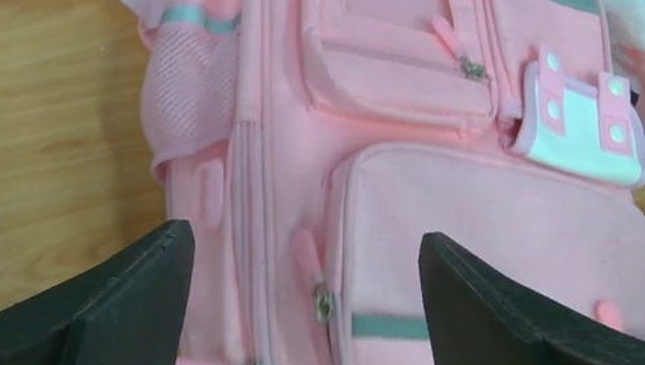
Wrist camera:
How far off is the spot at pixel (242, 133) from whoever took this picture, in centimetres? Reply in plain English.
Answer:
The spot at pixel (242, 133) sits 27.3 centimetres from the camera.
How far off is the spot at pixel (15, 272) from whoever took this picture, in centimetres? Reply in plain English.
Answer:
The spot at pixel (15, 272) sits 31.6 centimetres from the camera.
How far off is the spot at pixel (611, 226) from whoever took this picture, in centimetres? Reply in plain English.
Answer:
The spot at pixel (611, 226) sits 34.4 centimetres from the camera.
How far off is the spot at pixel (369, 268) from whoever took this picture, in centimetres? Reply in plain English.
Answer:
The spot at pixel (369, 268) sits 25.6 centimetres from the camera.
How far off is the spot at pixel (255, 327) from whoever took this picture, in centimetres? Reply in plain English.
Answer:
The spot at pixel (255, 327) sits 25.0 centimetres from the camera.
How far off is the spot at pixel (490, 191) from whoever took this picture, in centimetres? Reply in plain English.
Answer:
The spot at pixel (490, 191) sits 30.5 centimetres from the camera.
